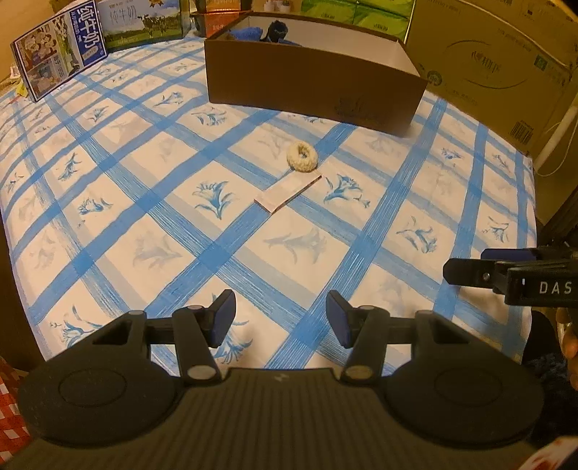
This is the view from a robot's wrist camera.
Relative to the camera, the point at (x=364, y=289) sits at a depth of 26.0 centimetres.
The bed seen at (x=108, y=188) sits 30.5 centimetres from the camera.
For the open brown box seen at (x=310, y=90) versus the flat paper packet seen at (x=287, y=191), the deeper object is the open brown box.
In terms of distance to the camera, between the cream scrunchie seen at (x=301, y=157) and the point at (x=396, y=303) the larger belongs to the cream scrunchie seen at (x=301, y=157).
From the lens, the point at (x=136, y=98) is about 43.0 centimetres away.
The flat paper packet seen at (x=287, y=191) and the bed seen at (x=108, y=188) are 23.9 centimetres apart.
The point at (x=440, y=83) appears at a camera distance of 50.0 centimetres.
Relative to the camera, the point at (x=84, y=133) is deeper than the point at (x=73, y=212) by 8.9 centimetres.
